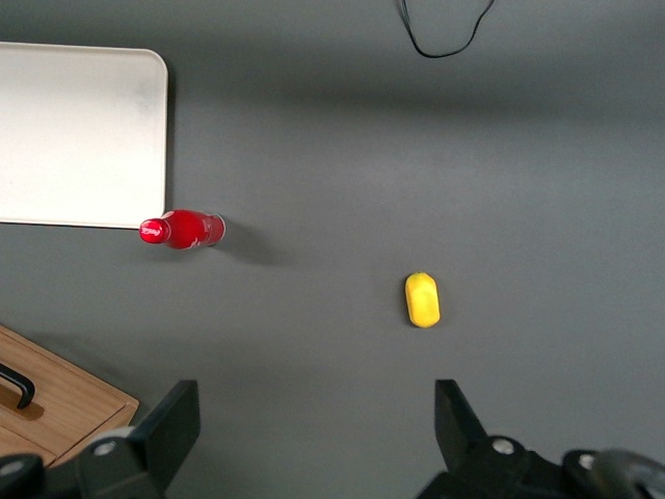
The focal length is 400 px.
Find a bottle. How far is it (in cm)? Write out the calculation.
Location: (181, 229)
Opposite edges: (182, 210), (182, 248)
Apparent size = 248 - 210 = 38 px
Actual size ≈ 4.9 cm
Distance = focal length × actual size / apparent size = 400 × 4.9 / 38 = 51.6 cm
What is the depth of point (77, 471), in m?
0.090
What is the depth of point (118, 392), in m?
0.627
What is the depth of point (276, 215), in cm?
61.6
